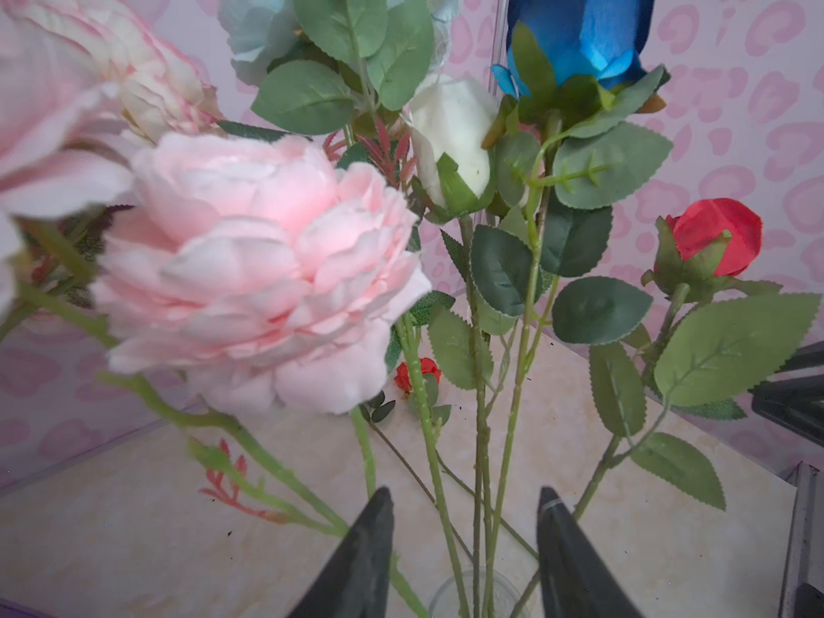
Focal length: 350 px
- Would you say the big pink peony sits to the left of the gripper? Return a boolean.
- true
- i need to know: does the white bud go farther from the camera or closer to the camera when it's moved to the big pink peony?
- closer
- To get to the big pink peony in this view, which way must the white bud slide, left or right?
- left
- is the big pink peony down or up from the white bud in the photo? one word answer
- down
